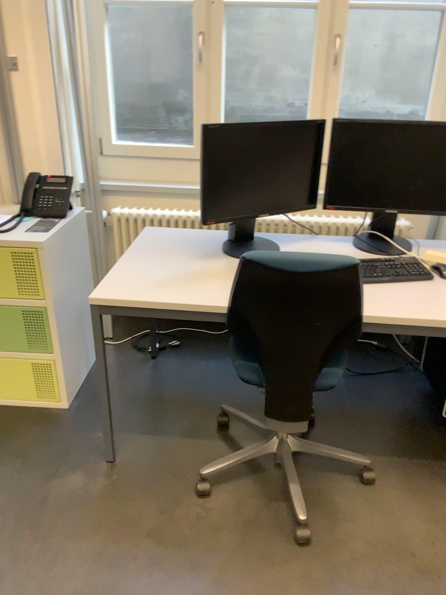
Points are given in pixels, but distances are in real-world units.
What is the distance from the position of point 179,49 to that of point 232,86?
0.63 metres

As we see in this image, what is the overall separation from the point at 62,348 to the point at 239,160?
1.13 metres

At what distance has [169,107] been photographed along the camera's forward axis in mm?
4551

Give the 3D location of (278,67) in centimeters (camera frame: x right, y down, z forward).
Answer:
(49, -193, 426)

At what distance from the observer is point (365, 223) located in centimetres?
251

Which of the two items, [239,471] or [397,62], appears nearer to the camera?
[239,471]

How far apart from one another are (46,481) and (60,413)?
396 mm

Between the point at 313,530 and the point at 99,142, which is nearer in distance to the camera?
the point at 313,530

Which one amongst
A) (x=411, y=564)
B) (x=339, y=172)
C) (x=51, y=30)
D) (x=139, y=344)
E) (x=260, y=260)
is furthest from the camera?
(x=139, y=344)

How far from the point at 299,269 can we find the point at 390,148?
0.88 metres

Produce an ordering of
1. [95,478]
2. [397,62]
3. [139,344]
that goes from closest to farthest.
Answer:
[95,478], [139,344], [397,62]

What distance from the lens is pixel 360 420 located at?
2.21 meters

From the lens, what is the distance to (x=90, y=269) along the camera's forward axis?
251 centimetres

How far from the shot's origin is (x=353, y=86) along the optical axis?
4.33m

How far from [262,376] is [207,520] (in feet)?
1.81

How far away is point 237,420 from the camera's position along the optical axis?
2.13 metres

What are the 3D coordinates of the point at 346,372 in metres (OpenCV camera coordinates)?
(0.65, 0.42, 2.57)

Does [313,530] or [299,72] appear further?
[299,72]

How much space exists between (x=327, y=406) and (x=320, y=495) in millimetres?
542

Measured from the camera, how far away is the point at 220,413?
7.11 feet

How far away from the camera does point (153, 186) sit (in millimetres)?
2818

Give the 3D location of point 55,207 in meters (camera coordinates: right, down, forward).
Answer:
(-0.74, -0.37, 2.19)

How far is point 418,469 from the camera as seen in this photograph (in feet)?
6.38
